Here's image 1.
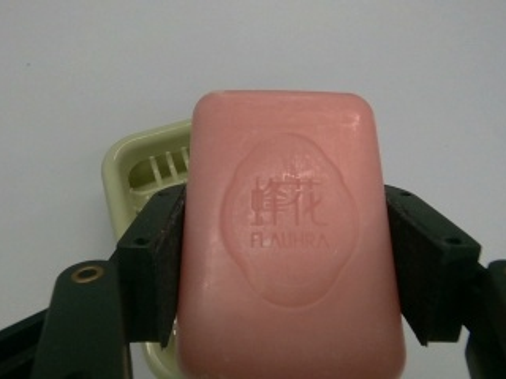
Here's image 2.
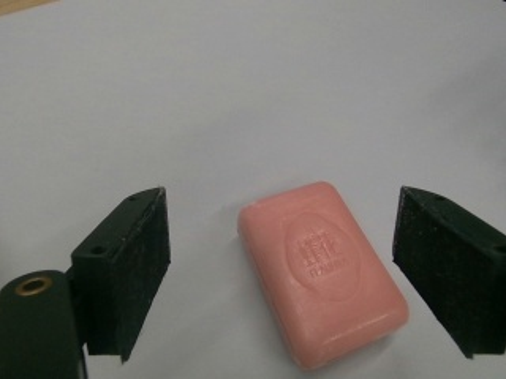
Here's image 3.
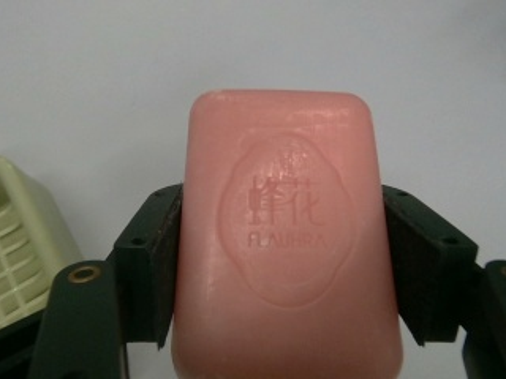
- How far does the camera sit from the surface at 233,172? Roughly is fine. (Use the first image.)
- 80 millimetres from the camera.
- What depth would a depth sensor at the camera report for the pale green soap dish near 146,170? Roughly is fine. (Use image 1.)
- Maybe 184 millimetres.
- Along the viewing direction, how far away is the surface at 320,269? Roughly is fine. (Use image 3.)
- 71 millimetres from the camera.
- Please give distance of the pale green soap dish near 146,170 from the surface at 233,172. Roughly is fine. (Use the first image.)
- Straight line: 117 millimetres.
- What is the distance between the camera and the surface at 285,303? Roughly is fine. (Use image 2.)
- Depth: 144 millimetres.
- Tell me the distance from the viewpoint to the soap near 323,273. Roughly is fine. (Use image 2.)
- It's 148 millimetres away.
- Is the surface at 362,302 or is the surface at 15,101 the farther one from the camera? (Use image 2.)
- The surface at 15,101 sits farther back.
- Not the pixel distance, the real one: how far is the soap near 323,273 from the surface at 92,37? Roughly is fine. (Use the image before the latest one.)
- Approximately 263 millimetres.
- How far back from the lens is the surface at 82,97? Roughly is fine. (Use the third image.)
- 212 millimetres.
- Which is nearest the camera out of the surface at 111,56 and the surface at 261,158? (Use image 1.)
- The surface at 261,158 is nearer.
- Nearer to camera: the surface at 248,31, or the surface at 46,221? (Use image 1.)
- The surface at 46,221 is closer.
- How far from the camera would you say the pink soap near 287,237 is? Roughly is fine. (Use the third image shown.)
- Approximately 73 millimetres.
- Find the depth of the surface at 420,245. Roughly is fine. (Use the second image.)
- The surface at 420,245 sits about 90 millimetres away.
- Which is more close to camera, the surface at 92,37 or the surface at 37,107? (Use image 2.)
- That's the surface at 37,107.
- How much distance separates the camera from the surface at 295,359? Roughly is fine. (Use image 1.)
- The depth is 70 millimetres.
